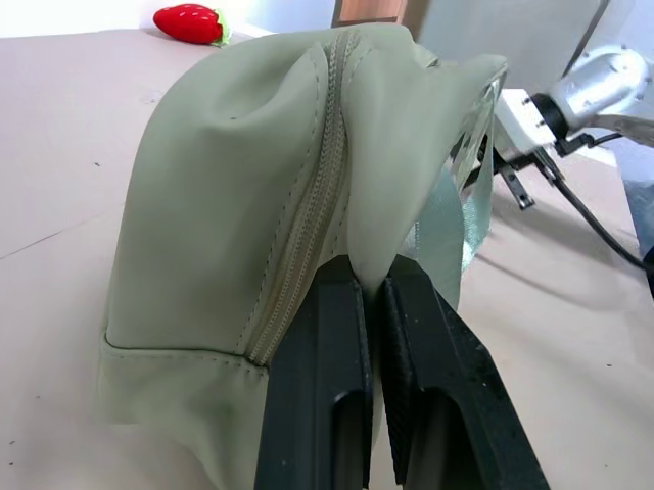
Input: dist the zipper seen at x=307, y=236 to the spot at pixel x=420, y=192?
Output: ~0.031 m
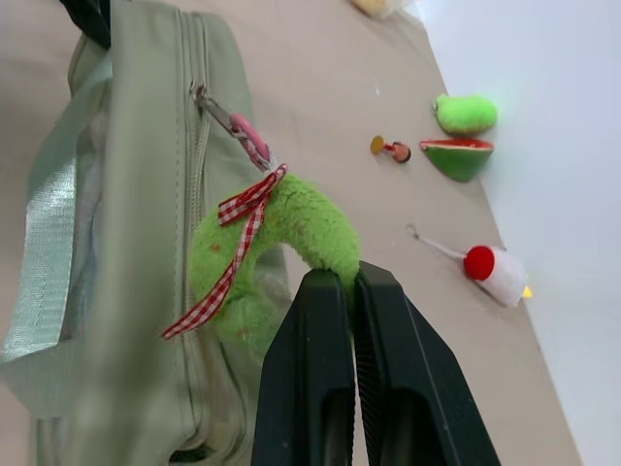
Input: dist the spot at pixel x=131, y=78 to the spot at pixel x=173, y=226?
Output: ~0.057 m
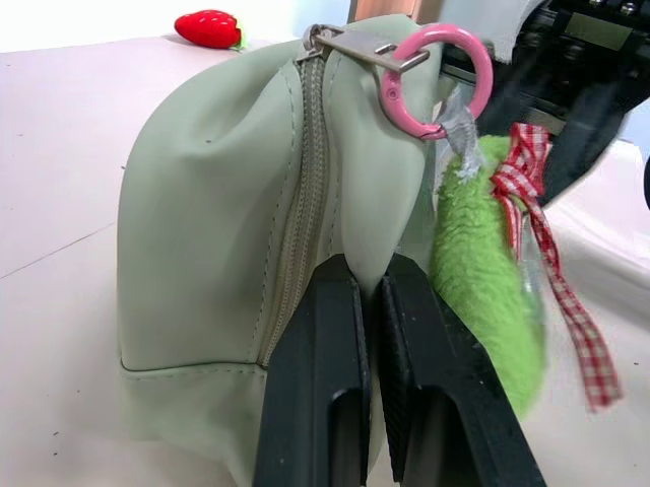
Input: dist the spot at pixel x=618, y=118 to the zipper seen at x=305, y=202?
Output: ~0.101 m
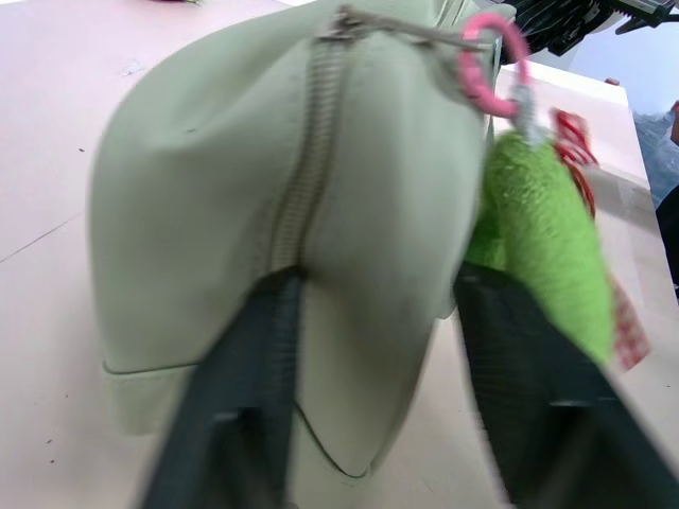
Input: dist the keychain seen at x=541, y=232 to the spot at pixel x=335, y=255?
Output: ~0.046 m
